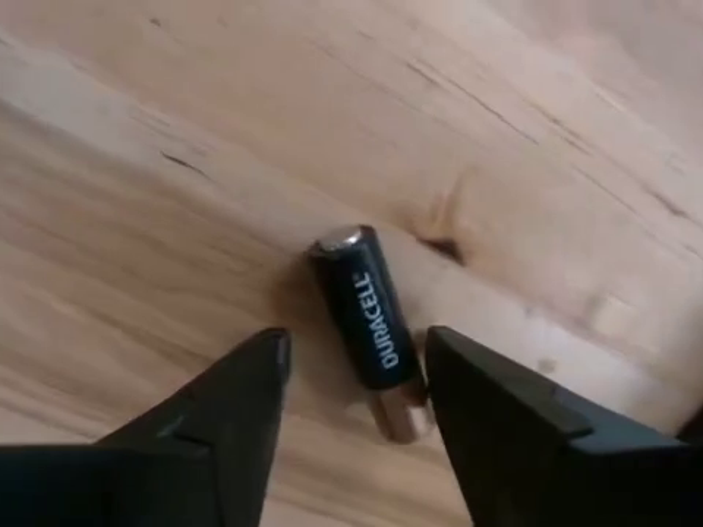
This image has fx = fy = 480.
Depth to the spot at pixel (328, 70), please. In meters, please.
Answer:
0.085
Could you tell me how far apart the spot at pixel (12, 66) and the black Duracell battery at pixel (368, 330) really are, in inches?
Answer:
3.1
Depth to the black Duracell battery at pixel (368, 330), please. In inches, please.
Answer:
3.8
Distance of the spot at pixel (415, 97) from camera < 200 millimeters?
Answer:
Yep
